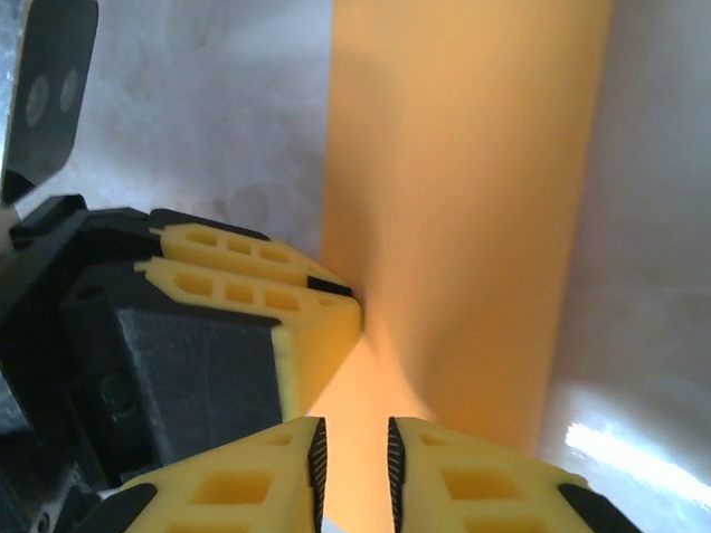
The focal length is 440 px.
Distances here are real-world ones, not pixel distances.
### How distant is the spot at pixel <467, 219> from the spot at pixel <360, 382>? No need to be exact. Tell me briefly.
Around 7 centimeters, point to point.

### Tell me how far into the scene the spot at pixel <553, 187> sits, measured from the camera. No need to be exact. Tell me briefly.
10 centimeters.

### Checking: how far is the spot at pixel <102, 72> from my camera right now? No need to be exact. Tell me briefly.
26 centimeters from the camera.

